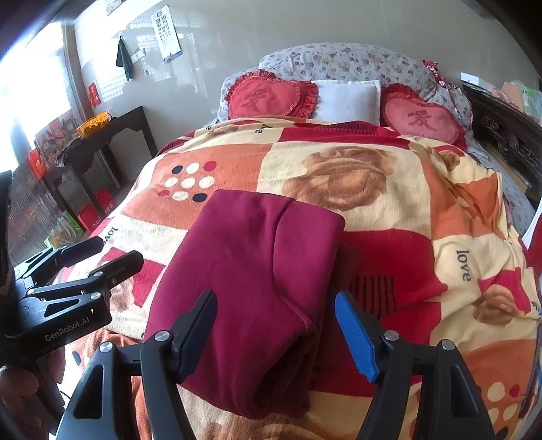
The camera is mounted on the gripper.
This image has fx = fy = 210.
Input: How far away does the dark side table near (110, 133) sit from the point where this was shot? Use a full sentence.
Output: The distance from the camera to the dark side table near (110, 133) is 105.8cm.
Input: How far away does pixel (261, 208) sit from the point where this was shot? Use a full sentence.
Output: The distance from the camera to pixel (261, 208) is 25.6cm.
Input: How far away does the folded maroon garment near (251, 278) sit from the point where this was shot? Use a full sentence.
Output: The distance from the camera to the folded maroon garment near (251, 278) is 19.0cm.
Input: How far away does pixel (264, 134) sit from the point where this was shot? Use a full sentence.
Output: The distance from the camera to pixel (264, 134) is 45.5cm.
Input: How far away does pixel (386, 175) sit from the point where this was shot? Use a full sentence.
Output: The distance from the camera to pixel (386, 175) is 29.8cm.
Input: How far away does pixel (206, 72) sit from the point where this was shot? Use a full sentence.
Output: The distance from the camera to pixel (206, 72) is 103.6cm.
